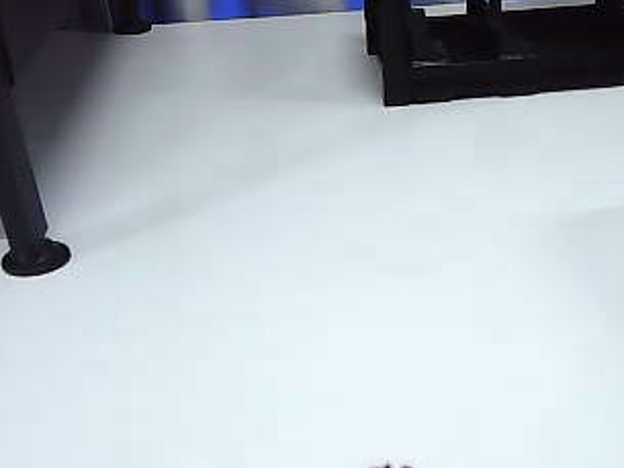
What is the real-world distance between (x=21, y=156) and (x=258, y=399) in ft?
0.504

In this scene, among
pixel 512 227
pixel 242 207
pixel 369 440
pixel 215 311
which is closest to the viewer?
pixel 369 440

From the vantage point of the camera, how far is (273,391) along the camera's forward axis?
32.0cm

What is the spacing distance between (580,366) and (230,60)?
1.333ft

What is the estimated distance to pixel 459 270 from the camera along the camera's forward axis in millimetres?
384

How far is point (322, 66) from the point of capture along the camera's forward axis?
636mm

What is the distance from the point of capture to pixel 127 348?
0.351 meters

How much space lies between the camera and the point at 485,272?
1.248ft

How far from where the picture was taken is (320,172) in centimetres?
48.1

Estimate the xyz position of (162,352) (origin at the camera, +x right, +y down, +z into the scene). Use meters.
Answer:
(-0.055, 0.044, 0.346)

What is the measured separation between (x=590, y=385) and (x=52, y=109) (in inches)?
15.76

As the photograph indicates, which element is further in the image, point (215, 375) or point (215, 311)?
point (215, 311)

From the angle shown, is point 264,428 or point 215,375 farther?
point 215,375

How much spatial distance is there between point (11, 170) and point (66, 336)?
7.5 centimetres

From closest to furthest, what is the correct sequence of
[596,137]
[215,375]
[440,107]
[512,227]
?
[215,375] → [512,227] → [596,137] → [440,107]

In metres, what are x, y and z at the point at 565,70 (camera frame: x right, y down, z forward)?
(0.153, -0.099, 0.559)

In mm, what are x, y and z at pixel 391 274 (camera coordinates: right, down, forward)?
(33, 17, 384)

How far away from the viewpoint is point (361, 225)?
426 millimetres

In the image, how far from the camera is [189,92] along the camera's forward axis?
23.82 inches

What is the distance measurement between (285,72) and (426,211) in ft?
0.743

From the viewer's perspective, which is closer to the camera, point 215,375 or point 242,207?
point 215,375

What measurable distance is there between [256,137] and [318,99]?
6.7 centimetres

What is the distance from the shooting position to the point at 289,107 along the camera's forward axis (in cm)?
57.0
